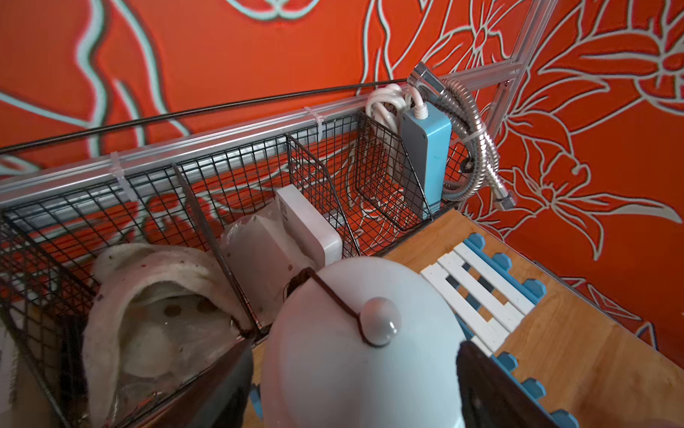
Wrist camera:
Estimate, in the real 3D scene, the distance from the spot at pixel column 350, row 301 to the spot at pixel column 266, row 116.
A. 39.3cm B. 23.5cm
B.
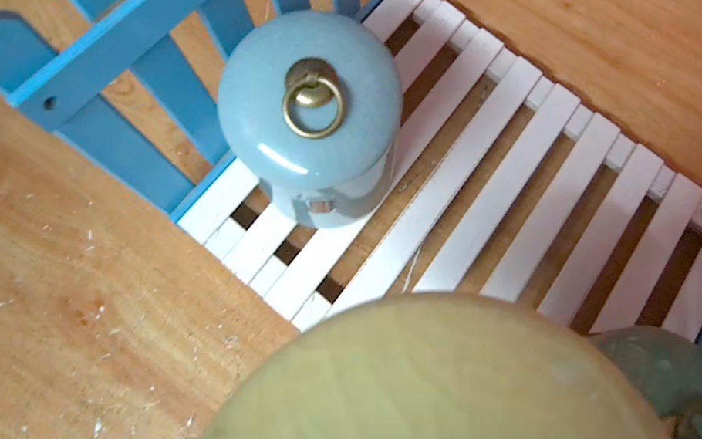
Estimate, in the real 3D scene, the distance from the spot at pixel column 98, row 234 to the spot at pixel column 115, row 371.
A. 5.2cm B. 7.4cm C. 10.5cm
B.
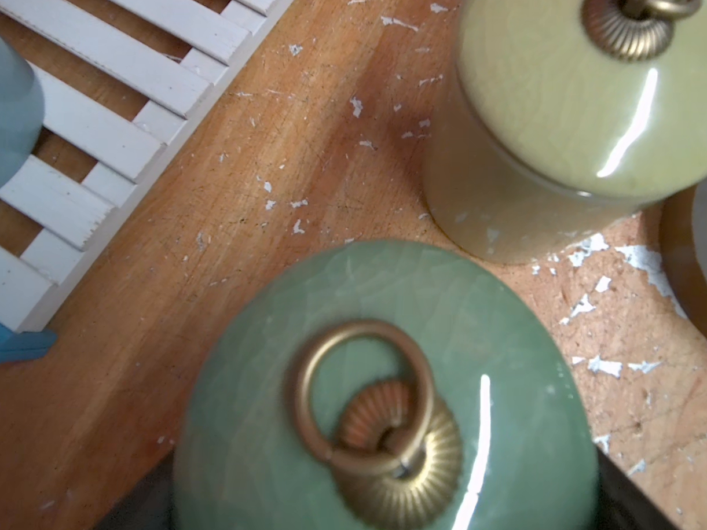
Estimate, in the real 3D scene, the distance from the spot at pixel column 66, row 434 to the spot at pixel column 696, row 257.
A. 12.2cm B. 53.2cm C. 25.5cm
C.
